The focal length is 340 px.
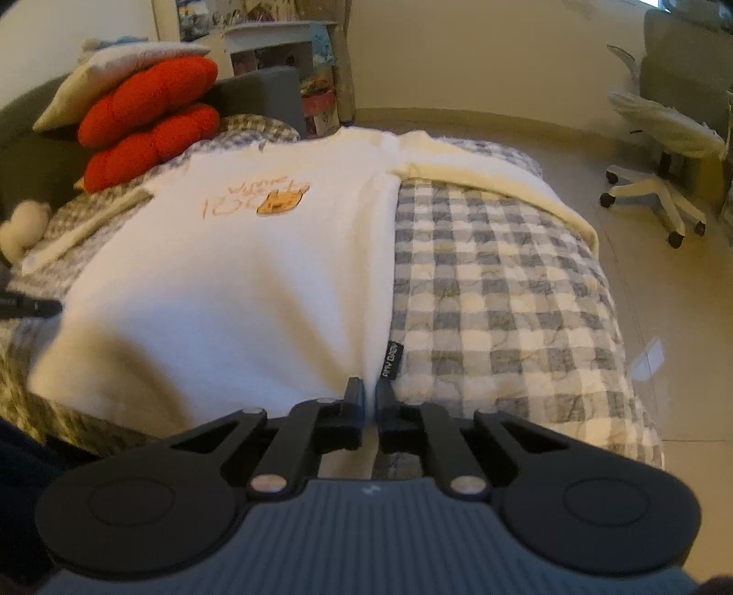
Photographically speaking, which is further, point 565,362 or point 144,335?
point 144,335

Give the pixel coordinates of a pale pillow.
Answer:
[115,78]

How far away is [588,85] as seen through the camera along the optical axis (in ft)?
4.799

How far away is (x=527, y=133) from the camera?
179.9 centimetres

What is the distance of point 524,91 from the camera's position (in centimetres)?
167.9

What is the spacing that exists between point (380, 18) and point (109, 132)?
1.943 metres

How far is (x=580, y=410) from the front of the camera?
0.501 ft

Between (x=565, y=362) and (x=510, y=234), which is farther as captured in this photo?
(x=510, y=234)

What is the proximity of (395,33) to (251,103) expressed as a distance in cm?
162.5

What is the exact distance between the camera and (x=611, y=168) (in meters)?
1.242

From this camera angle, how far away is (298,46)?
1488 millimetres

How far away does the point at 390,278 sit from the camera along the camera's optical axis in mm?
231

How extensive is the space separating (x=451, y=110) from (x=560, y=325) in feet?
7.232

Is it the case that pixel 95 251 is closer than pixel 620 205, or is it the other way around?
pixel 95 251

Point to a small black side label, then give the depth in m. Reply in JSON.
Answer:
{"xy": [392, 362], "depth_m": 0.185}

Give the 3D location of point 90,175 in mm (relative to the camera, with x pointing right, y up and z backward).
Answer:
(-652, 300, -549)

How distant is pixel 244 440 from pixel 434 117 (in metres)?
2.351

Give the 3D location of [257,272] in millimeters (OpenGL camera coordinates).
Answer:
(-88, 25, -259)

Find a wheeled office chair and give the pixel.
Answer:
(668,148)

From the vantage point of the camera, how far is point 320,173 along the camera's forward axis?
0.389m
